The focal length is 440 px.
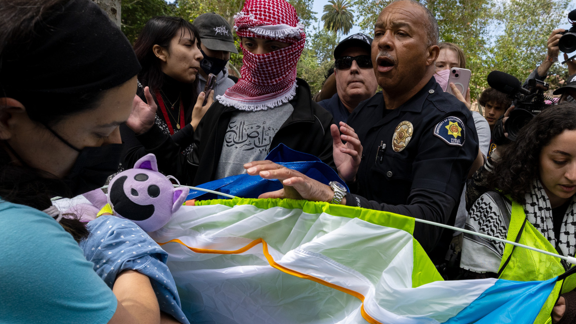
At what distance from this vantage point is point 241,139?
104 inches

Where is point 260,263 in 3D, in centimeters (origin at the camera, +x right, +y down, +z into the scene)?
(-11, 42, 184)

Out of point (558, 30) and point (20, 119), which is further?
point (558, 30)

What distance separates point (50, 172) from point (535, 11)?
30.6m

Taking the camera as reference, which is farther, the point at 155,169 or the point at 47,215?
the point at 155,169

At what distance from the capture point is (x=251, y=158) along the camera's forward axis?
8.53ft

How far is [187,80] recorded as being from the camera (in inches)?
147

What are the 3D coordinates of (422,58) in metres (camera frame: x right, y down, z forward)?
(0.76, -0.59, 2.45)

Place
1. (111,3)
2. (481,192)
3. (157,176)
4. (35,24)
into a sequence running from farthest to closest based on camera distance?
(111,3) > (481,192) > (157,176) > (35,24)

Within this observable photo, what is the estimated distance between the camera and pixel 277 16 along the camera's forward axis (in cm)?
262

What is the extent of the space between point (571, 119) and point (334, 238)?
57.1 inches

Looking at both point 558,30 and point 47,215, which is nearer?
point 47,215

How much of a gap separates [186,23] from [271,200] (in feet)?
8.09

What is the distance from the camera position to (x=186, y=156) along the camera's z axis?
117 inches

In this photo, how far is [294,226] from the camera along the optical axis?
6.05 ft

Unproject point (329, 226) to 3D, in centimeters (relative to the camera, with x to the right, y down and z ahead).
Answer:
(17, 26, 174)

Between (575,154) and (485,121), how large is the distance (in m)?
1.29

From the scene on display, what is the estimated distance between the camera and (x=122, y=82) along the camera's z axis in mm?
1223

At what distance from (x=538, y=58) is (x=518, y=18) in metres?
3.84

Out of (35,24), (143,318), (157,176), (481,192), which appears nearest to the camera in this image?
(35,24)

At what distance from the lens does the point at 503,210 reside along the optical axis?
213cm

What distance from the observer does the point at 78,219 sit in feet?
5.18

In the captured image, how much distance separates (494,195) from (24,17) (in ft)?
6.80
